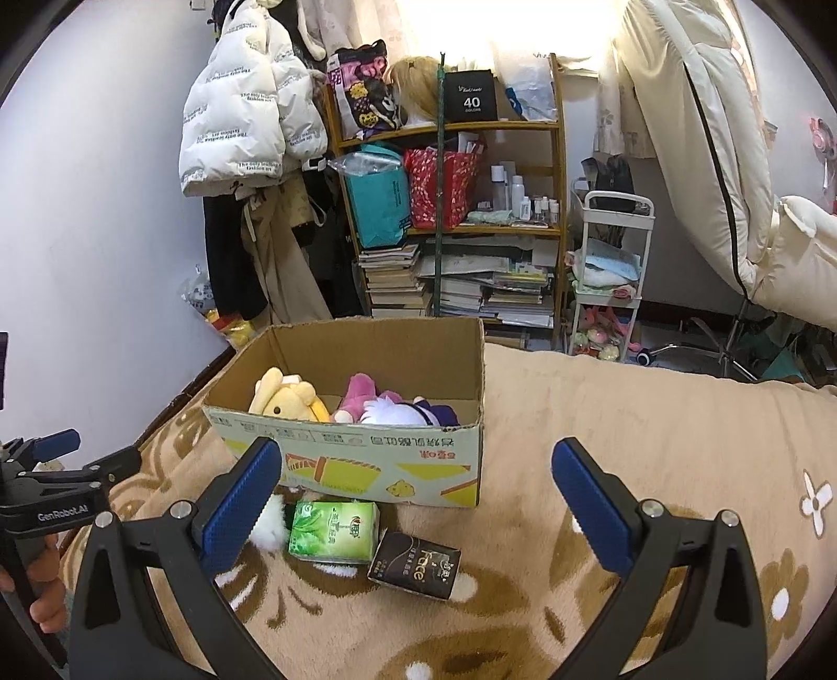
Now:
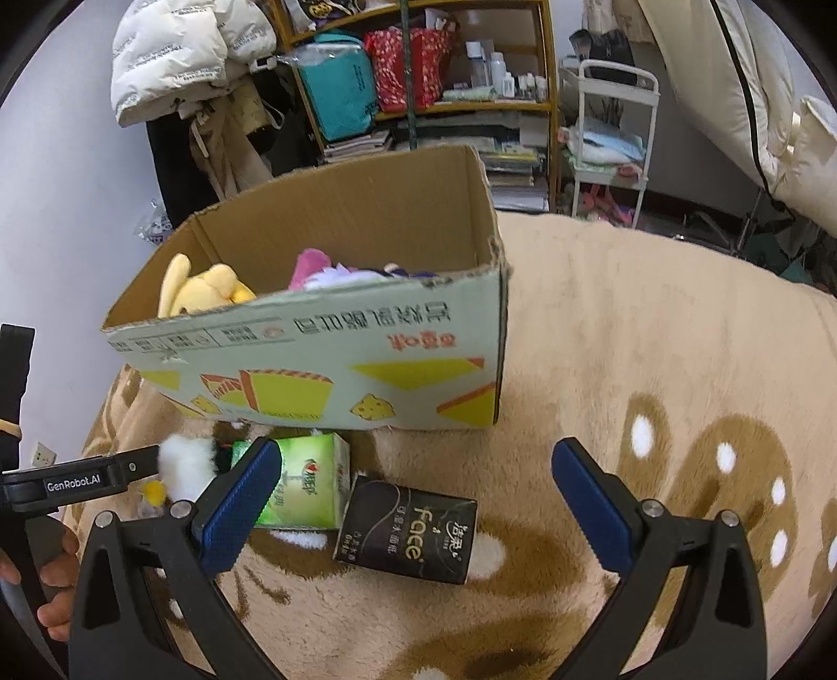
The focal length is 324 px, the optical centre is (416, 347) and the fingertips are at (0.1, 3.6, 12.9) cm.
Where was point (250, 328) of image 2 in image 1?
[341, 436]
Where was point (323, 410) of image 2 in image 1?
[367, 487]
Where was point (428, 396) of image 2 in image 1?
[436, 485]
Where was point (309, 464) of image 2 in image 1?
[355, 519]
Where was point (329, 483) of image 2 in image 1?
[367, 531]
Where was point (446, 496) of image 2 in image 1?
[441, 546]
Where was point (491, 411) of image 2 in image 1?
[475, 498]
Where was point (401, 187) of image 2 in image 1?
[430, 342]
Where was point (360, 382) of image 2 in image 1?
[398, 472]
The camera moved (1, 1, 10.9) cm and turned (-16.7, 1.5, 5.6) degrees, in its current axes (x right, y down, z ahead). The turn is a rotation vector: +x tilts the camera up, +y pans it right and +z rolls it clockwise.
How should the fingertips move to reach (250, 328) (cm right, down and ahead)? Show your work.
Match in image 1: (341, 436)
Lens distortion: too large to triangulate
Depth by eye ≈ 11.5 cm
Right of the camera ≈ -6.5 cm
Down from the camera ≈ -0.8 cm
From the fingertips = (right, down, depth) − fingertips = (-6.5, -0.8, 11.5) − (0.1, 3.6, 12.9) = (-6.6, -4.4, -1.4) cm
If I closed now, would that point be between the fingertips? no
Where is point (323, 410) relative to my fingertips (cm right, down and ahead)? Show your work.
Match in image 1: (367, 487)
Lens distortion: small
With the camera's turn undone = (367, 487) rotated by (16.7, -1.5, -5.6) degrees = (371, 389)
Parallax in x = 371 − 323 = 48 px
Pixels from centre = 371 − 416 = -45 px
Depth = (focal length × move right − pixels from centre × move ahead) ÷ parallax = (324 × 1 − (-45) × 10.9) ÷ 48 = (324 − (-490.5)) ÷ 48 = 814.5 ÷ 48 = 17.0 cm
Right of the camera ≈ -5.1 cm
Down from the camera ≈ 3.4 cm
From the fingertips = (right, down, depth) − fingertips = (-5.1, 3.4, 17.0) − (0.1, 3.6, 12.9) = (-5.2, -0.2, 4.1) cm
If I closed now, would that point be between the fingertips? no
